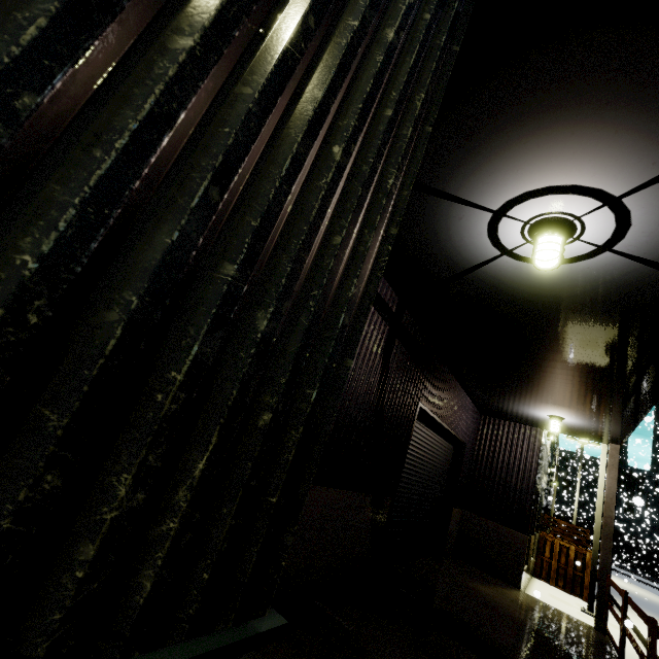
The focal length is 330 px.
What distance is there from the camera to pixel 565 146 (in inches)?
105

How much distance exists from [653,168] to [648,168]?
0.03m

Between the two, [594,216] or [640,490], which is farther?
[640,490]

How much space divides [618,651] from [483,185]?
1012cm

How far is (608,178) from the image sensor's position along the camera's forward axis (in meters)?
2.78

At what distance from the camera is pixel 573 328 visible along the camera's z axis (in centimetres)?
504

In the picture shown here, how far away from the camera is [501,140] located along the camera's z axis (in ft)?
9.16

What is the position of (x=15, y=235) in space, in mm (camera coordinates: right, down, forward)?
(-501, -151, 526)

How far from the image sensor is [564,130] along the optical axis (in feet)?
8.38

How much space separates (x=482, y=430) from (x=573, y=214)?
35.4ft

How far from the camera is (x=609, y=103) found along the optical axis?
7.55 ft

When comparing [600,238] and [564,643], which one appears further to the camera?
[564,643]

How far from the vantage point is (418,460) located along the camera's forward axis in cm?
851

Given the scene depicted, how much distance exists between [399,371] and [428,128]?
510 centimetres

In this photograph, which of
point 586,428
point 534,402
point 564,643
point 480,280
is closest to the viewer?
point 480,280

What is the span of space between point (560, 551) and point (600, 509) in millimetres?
4096

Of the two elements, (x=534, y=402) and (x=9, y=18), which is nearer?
(x=9, y=18)

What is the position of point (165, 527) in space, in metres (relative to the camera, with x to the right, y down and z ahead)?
(-0.39, 0.46, 0.77)

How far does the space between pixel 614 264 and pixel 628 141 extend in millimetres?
1581

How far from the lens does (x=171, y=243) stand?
2.37ft

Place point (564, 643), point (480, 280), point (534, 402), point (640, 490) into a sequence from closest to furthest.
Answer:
point (480, 280) < point (564, 643) < point (534, 402) < point (640, 490)

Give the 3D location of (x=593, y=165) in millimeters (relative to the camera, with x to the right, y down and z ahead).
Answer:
(2181, -1356, 2721)

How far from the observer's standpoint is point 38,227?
1.79 ft
